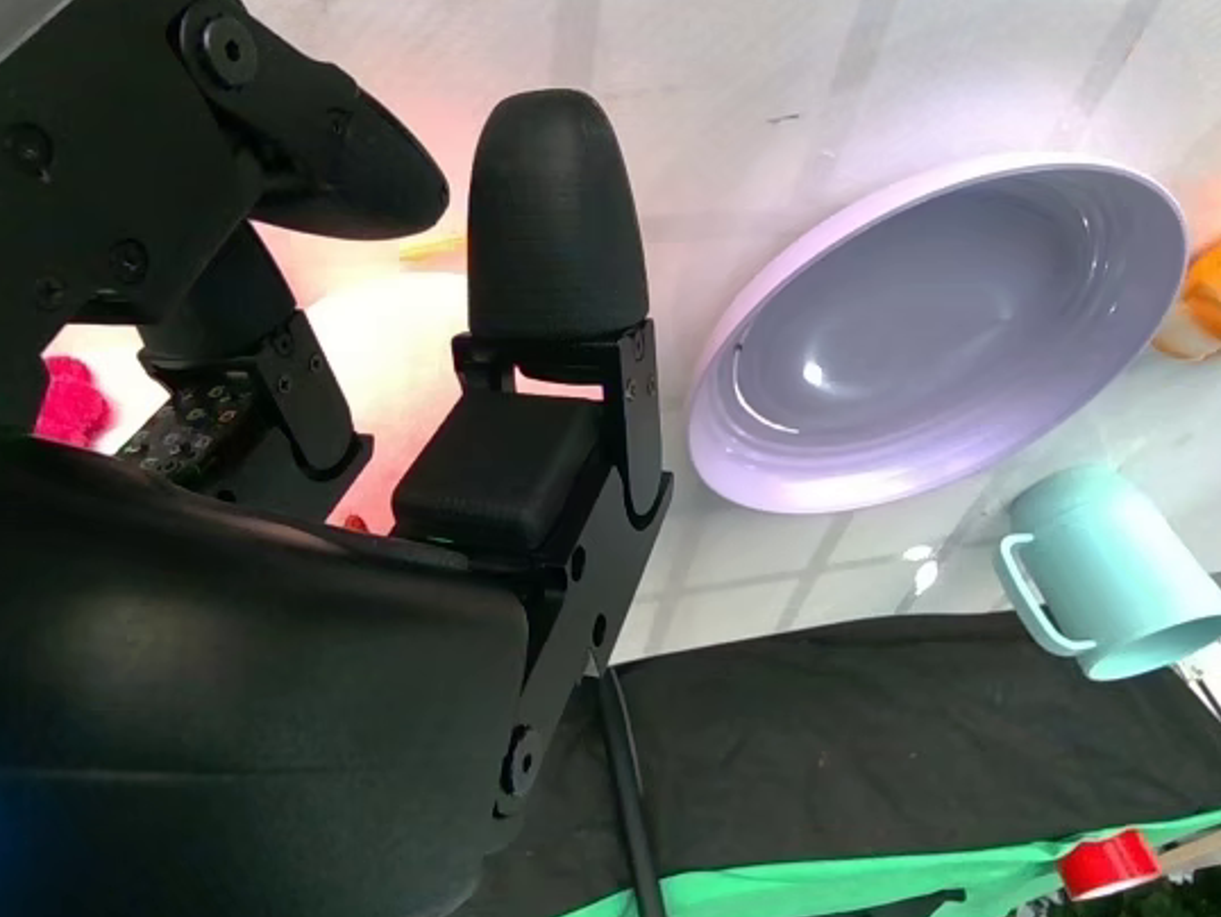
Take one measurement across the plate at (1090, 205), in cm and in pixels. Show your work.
Actual size ≈ 19.1 cm
Edges: (691, 450), (1176, 207)
Size in the image = √((1176 - 691)² + (450 - 207)²) = 542 px
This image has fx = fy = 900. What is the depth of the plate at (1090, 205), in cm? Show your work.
Distance from the camera = focal length × actual size / size in the image = 900 × 19.1 / 542 = 31.7 cm
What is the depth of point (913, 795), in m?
0.953
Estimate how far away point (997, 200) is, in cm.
31.8
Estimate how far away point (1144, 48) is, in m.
0.287
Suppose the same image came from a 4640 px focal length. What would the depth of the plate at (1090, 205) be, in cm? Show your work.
Distance from the camera = focal length × actual size / size in the image = 4640 × 19.1 / 542 = 163.5 cm
